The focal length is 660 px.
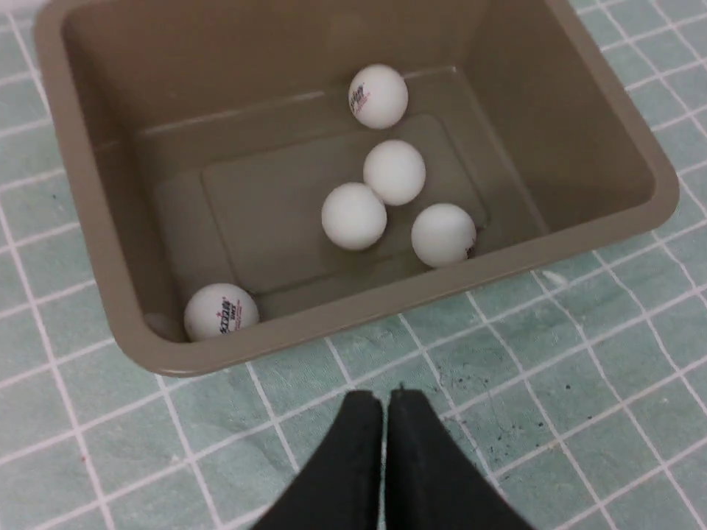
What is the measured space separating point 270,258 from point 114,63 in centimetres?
14.3

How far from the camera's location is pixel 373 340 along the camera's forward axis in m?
0.397

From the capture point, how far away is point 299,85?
0.461m

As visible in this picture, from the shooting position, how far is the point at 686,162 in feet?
1.619

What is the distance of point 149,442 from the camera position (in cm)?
35.6

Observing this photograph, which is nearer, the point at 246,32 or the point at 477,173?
the point at 246,32

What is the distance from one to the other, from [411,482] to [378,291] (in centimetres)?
22.9

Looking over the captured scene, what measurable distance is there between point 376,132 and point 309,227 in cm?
9.2

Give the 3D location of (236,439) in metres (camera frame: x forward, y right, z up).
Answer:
(0.359, -0.063, -0.094)

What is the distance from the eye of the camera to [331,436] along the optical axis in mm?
96

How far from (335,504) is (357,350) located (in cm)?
31.5

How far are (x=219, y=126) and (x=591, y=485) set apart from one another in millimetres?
323

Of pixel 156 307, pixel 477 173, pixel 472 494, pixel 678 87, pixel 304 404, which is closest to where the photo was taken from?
pixel 472 494

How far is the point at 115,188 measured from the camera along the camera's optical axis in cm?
34.4

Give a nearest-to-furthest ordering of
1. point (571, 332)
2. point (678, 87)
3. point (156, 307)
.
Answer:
point (156, 307) → point (571, 332) → point (678, 87)

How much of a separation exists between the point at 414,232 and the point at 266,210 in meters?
0.097

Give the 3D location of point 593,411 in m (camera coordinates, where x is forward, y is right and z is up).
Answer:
(0.393, 0.143, -0.088)

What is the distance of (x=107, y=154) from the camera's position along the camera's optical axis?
0.358 m

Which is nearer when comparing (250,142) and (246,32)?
(246,32)

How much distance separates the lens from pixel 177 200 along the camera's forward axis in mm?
422

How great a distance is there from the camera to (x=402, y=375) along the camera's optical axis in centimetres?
38.8

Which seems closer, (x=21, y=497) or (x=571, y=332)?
(x=21, y=497)

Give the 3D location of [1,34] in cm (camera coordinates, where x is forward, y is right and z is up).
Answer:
(46.4, -24.0, 15.7)
